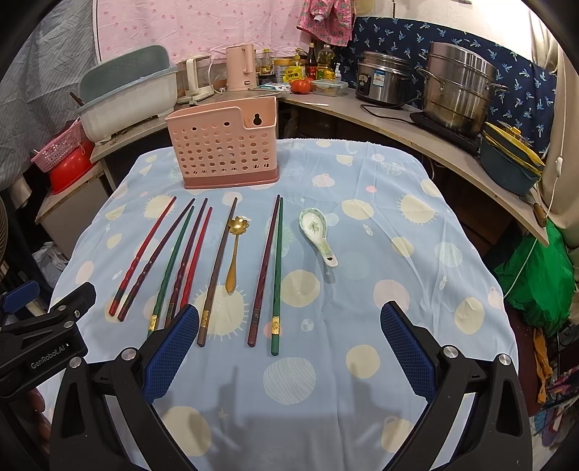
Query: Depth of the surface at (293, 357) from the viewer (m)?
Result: roughly 0.196 m
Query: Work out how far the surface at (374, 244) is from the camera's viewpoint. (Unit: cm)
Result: roughly 29.1 cm
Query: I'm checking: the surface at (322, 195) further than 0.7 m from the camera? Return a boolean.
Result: false
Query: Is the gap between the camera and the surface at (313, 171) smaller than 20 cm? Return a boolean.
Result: false
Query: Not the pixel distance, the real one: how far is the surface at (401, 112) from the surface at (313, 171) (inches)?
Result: roughly 28.5 in
